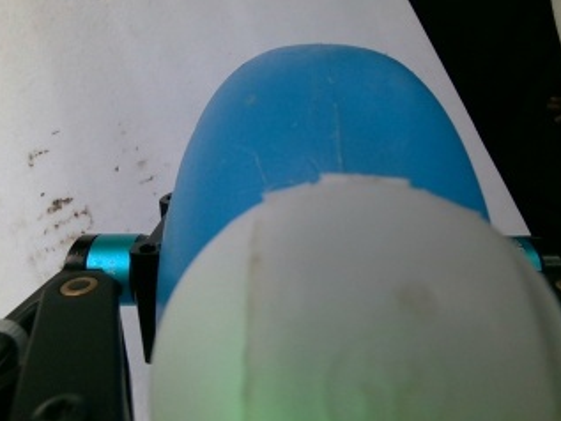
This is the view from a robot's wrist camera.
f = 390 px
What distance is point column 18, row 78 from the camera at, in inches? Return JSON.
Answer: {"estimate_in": 9.1}
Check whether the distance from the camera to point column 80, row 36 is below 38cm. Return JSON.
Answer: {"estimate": true}
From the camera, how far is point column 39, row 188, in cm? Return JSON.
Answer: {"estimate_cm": 22.4}
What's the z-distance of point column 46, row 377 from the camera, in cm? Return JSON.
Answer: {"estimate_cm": 5.9}
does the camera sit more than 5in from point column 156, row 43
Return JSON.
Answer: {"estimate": true}
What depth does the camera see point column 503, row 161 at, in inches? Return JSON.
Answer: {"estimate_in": 11.1}
